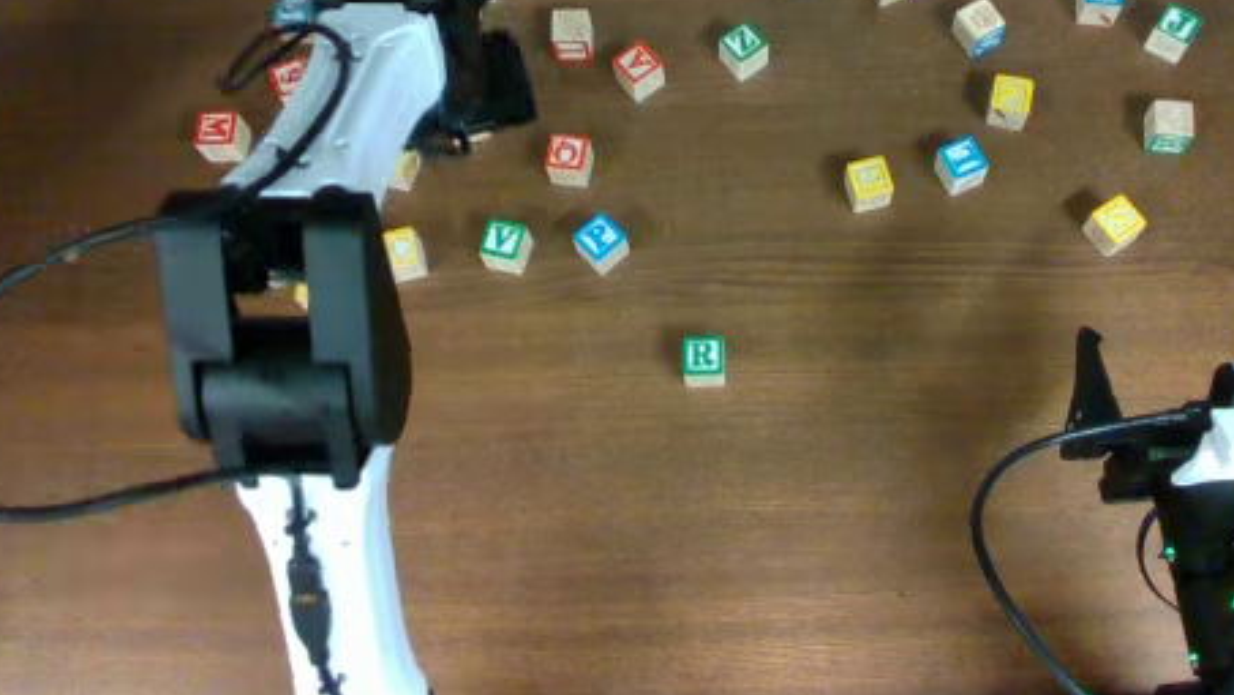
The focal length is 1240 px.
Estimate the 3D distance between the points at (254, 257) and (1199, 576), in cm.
52.1
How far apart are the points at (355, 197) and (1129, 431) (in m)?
0.439
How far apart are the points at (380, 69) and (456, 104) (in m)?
0.202
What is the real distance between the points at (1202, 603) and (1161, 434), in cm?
9.3
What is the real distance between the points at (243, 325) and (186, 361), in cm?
3.0
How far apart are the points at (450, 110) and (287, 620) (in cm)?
36.6
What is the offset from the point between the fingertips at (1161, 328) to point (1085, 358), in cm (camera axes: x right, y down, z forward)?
-5.2, 1.7, -1.8
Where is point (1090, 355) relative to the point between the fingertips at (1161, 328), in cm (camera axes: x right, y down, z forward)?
-5.2, 1.4, -2.7
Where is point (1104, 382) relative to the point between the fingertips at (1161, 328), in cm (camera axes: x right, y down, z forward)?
-4.8, 2.9, -4.4
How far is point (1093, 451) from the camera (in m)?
0.730
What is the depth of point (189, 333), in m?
0.555
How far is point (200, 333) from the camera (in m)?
0.555
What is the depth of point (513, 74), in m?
0.904
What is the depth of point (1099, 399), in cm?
72.1
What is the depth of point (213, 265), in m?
0.548
